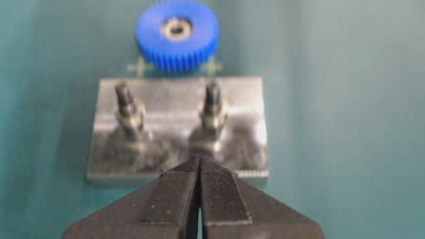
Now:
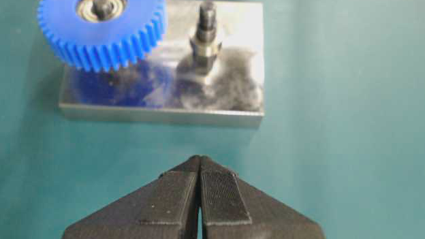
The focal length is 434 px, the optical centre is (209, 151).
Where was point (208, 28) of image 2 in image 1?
[214, 102]
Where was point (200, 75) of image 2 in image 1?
[210, 143]
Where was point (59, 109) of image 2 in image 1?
[86, 179]
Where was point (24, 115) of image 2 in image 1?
[55, 187]
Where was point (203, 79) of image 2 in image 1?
[212, 146]
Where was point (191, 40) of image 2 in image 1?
[199, 113]
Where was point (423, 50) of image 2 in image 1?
[409, 108]
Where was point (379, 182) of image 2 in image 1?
[380, 230]
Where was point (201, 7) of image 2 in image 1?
[207, 87]
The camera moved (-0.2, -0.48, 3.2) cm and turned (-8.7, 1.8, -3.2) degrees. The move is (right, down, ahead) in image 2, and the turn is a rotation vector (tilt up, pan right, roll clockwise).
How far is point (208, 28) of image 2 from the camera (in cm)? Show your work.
Same point in image 1: (214, 102)
Lens distortion: small
With the camera's turn undone = (214, 102) rotated by (8.7, -1.8, 3.2) degrees = (205, 34)
Parallax in y = 34 − 28 = 6 px, too small to triangulate
Depth by eye ≈ 26.1 cm
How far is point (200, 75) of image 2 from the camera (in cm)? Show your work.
Same point in image 1: (210, 143)
Lens distortion: small
With the camera's turn undone = (210, 143) rotated by (8.7, -1.8, 3.2) degrees = (199, 76)
Parallax in x = 199 − 200 = -1 px, too small to triangulate
Depth by eye ≈ 28.6 cm
